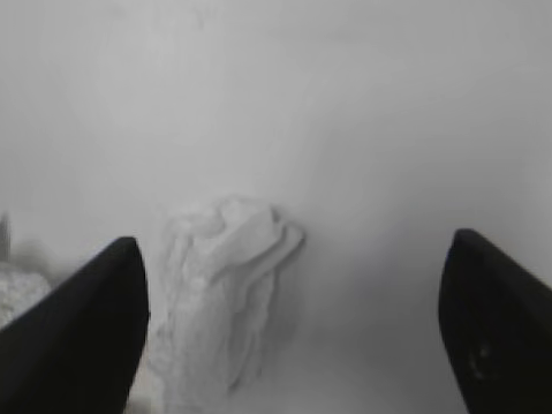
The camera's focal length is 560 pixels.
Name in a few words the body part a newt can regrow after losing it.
A leg or its tail
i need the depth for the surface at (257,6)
19 centimetres
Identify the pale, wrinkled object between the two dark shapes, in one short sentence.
It looks like a crumpled piece of tissue or thin paper.
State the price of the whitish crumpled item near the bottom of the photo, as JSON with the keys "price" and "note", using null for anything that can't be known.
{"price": null, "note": "The photo doesn't show what it cost."}
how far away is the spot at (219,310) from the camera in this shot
19 centimetres
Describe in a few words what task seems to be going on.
Probably picking up crumpled tissue
